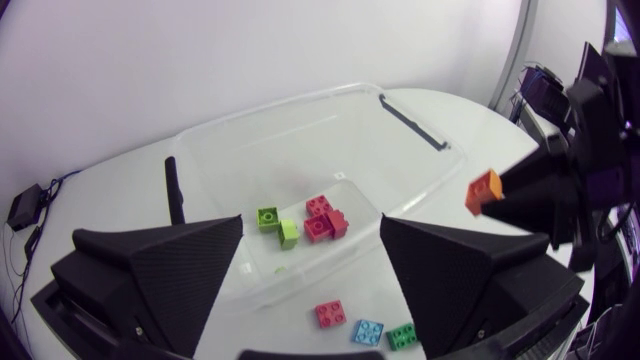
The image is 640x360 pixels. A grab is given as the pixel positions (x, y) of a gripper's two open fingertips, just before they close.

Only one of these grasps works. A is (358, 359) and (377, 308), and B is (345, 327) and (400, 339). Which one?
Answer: A

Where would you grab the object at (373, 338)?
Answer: [[354, 312], [379, 351]]

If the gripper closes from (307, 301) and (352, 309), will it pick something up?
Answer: Yes

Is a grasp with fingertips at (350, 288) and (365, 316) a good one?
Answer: No

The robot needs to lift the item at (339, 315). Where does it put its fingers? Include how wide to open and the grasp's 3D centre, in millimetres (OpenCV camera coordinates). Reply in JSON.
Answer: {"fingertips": [[309, 319], [349, 309]], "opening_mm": 54, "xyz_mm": [24, 194, 242]}

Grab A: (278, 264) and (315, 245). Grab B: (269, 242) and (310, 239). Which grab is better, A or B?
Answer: B

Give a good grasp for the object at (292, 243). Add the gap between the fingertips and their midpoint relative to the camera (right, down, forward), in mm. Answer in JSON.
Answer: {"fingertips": [[267, 243], [304, 227]], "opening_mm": 60, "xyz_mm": [-35, 107, 322]}

